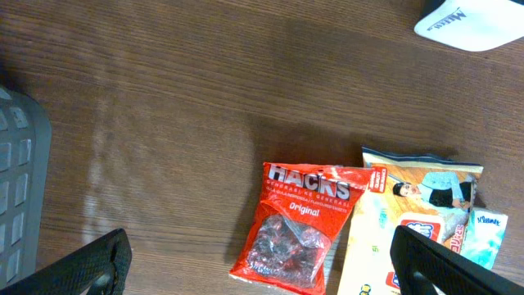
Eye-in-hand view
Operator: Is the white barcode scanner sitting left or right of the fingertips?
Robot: Right.
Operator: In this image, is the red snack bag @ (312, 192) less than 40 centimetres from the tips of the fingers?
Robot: Yes.
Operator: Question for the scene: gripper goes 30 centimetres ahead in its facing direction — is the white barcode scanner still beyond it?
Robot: No.
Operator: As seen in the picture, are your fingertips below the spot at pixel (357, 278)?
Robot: No.
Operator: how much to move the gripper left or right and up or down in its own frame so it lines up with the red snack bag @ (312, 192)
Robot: Right by 5.2 centimetres, then down by 9.1 centimetres.
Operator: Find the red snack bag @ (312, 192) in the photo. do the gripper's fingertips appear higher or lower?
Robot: Lower.
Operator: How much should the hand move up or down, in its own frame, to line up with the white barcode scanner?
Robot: Up by 6.7 centimetres.
